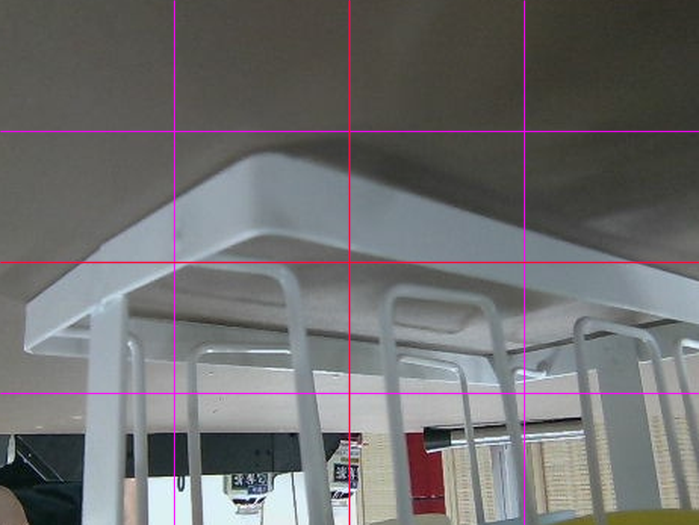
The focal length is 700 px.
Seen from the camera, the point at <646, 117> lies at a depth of 0.11 meters.
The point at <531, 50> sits 0.10 meters from the camera.
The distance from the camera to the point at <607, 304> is 0.18 meters.
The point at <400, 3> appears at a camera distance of 0.08 meters.
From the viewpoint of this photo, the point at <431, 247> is 0.14 meters away.
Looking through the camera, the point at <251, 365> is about 0.26 meters away.
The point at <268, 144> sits 0.12 meters from the camera.
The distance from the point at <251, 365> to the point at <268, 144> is 0.15 meters.
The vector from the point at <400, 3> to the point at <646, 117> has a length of 0.05 meters.
